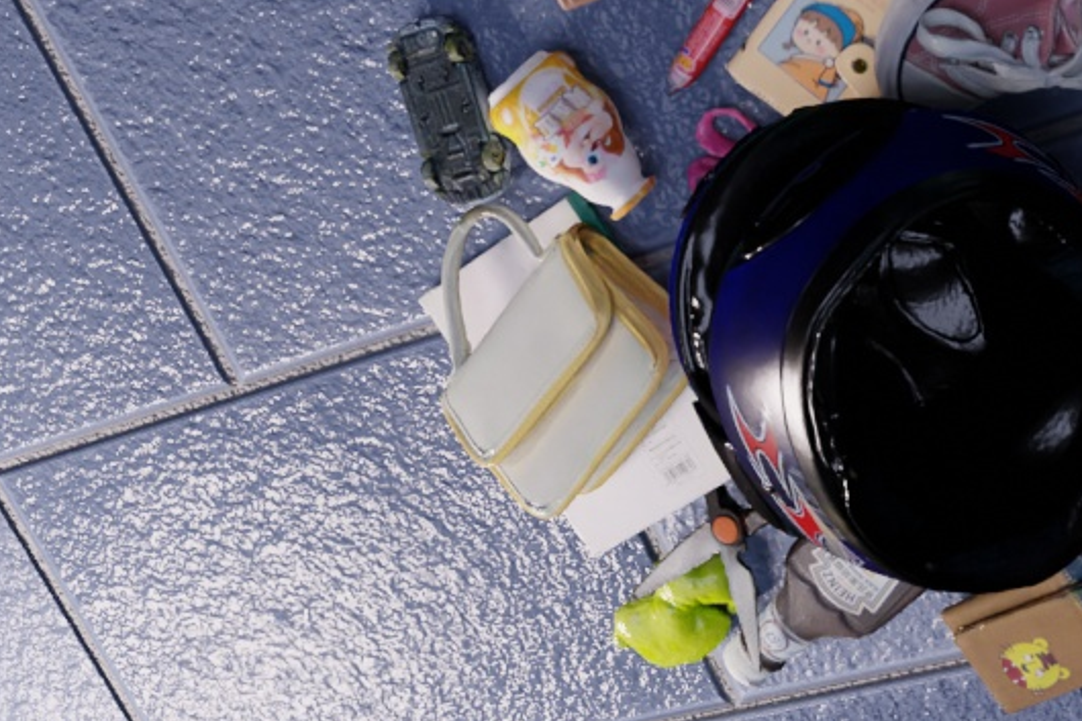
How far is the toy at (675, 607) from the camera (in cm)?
127.4
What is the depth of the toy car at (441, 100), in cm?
117.3
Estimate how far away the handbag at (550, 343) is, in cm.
118.5
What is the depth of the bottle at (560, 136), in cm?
114.0
